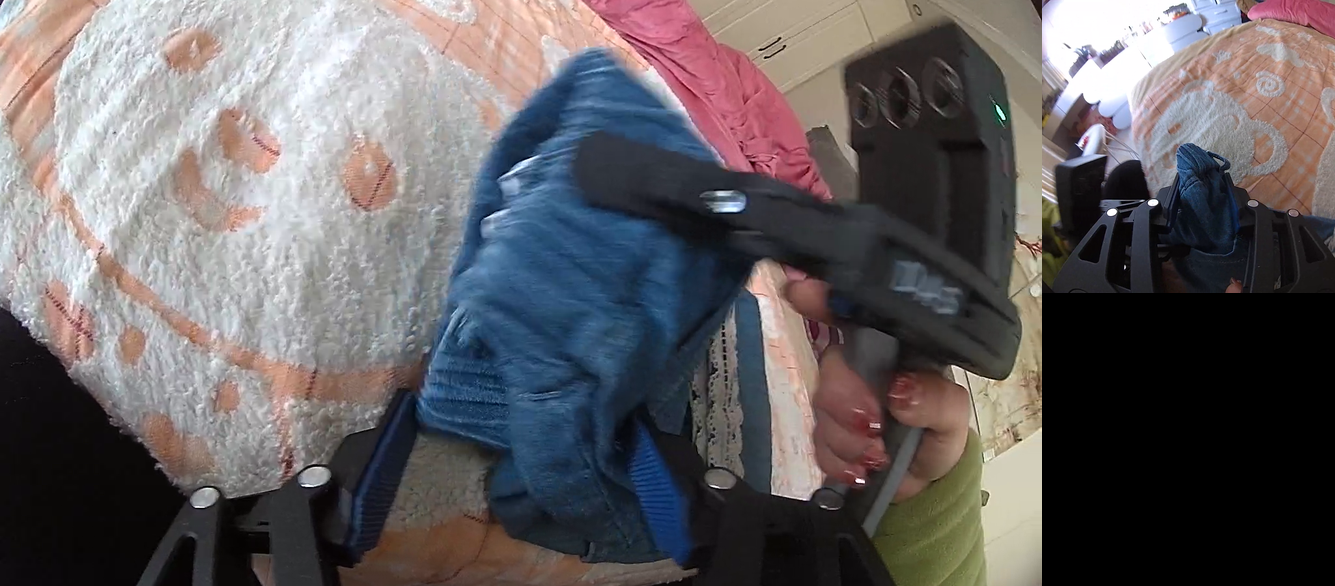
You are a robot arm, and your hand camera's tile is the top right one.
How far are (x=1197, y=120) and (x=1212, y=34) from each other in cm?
49.8

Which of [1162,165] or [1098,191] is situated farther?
[1162,165]

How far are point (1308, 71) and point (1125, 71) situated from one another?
1164 millimetres

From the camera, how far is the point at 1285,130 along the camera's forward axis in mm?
159

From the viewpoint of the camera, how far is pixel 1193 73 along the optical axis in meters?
0.311

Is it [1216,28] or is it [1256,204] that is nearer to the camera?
[1256,204]

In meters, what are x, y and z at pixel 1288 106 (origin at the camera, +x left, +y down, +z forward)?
(-0.157, -0.064, 0.171)

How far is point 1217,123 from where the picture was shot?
208 mm

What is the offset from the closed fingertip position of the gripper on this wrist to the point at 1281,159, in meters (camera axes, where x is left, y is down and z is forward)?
(-0.102, -0.017, 0.014)

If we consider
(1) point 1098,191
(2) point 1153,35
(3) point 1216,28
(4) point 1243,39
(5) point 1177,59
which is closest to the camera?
(1) point 1098,191

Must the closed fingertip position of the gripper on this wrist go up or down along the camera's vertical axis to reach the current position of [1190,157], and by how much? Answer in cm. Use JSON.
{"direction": "up", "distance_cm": 2.5}

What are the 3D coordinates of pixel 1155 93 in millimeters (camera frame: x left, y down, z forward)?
(86, -133, 328)

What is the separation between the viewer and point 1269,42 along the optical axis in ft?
0.875

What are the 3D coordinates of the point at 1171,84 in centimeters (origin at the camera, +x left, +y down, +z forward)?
(4.3, -15.2, 31.6)

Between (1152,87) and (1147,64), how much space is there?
808mm

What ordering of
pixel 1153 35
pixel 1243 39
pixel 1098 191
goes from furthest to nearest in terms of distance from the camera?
pixel 1153 35 → pixel 1243 39 → pixel 1098 191

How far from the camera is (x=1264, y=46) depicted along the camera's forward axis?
26.6 cm

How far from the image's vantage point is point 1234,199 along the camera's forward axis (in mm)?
80

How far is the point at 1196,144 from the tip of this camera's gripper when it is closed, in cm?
8.7

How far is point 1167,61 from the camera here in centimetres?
46.6

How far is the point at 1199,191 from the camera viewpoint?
9.1cm

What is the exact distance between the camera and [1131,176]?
0.829 ft

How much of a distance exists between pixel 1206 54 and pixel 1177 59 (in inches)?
5.17

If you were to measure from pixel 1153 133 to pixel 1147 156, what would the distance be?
0.048m

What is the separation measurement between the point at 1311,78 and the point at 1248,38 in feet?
0.895

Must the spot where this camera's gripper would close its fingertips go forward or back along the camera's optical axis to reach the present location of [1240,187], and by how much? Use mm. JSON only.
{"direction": "forward", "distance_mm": 24}

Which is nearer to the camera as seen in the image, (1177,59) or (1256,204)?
(1256,204)
